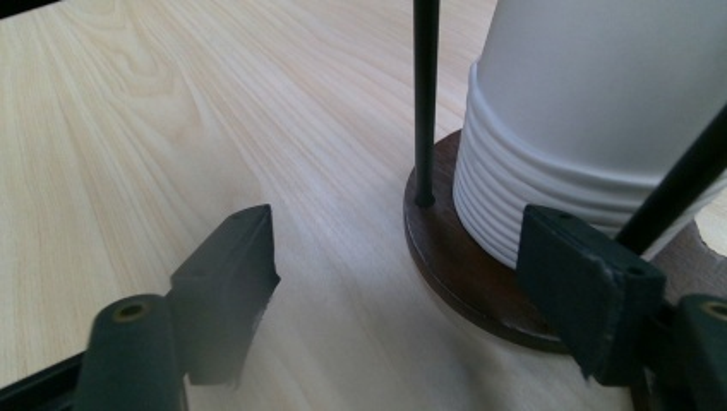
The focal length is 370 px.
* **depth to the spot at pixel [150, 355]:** 52 mm
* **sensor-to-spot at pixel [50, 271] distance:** 164 mm
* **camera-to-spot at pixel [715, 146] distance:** 63 mm
